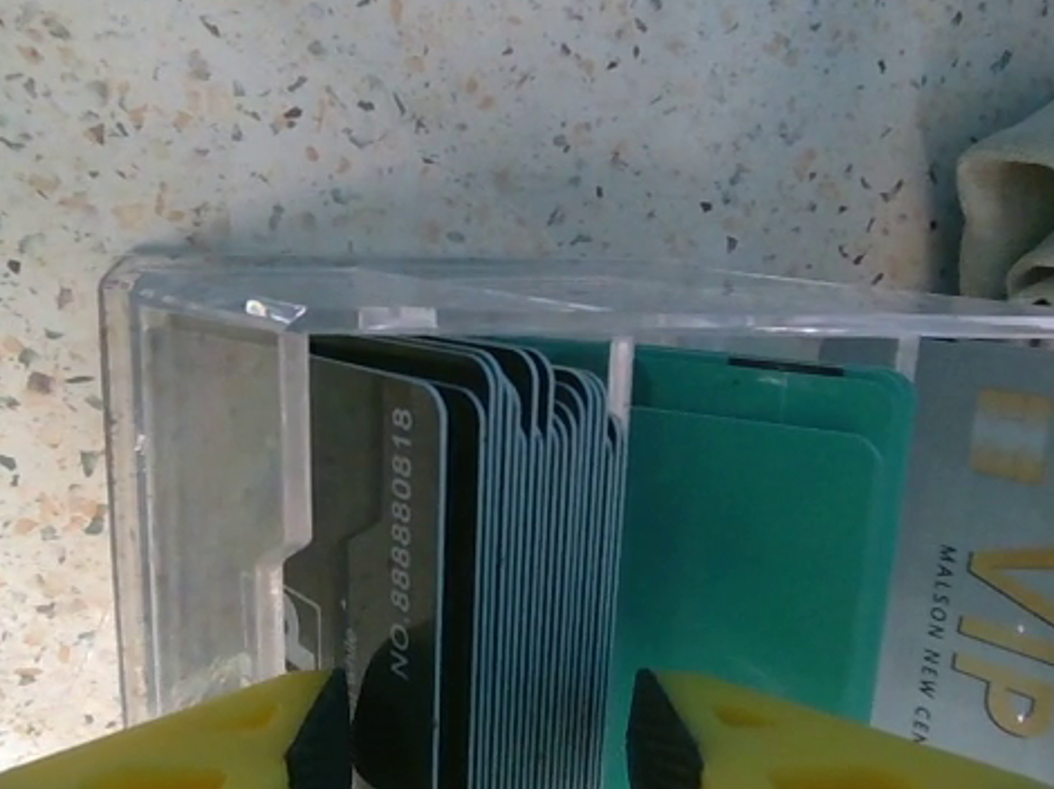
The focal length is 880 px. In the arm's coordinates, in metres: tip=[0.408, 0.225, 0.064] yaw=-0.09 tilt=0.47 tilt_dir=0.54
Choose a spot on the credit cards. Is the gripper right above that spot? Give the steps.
Credit cards: pixel (532, 604)
Going straight down, the gripper lands at: (491, 713)
Gap right in the image ≈ 0.001 m
Gap up in the image ≈ 0.016 m
Image right, in the arm's axes = (cos(yaw), sin(yaw)) = (cos(-0.09), sin(-0.09)) = (0.996, -0.090)
Image up, in the arm's axes = (-sin(yaw), cos(yaw)) = (0.090, 0.996)
Move = gap right × image right + gap up × image up = 0.001 × (0.996, -0.090) + 0.016 × (0.090, 0.996) = (0.002, 0.016) m
New position = tip + move = (0.408, 0.225) + (0.002, 0.016) = (0.410, 0.241) m
Length of the move = √(0.002² + 0.016²) = 0.016 m
Lined up (within 0.02 m)? 0.016 < 0.02, so yes
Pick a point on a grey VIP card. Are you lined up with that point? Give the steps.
Grey VIP card: pixel (1037, 557)
Going straight down, the gripper lands at: (491, 713)
Gap right in the image ≈ 0.067 m
Gap up in the image ≈ 0.010 m
Image right, in the arm's axes = (cos(yaw), sin(yaw)) = (cos(-0.09), sin(-0.09)) = (0.996, -0.090)
Image up, in the arm's axes = (-sin(yaw), cos(yaw)) = (0.090, 0.996)
Move = gap right × image right + gap up × image up = 0.067 × (0.996, -0.090) + 0.010 × (0.090, 0.996) = (0.068, 0.004) m
New position = tip + move = (0.408, 0.225) + (0.068, 0.004) = (0.476, 0.229) m
Length of the move = √(0.068² + 0.004²) = 0.068 m
Lined up (within 0.02 m)? 0.068 ≥ 0.02, so no
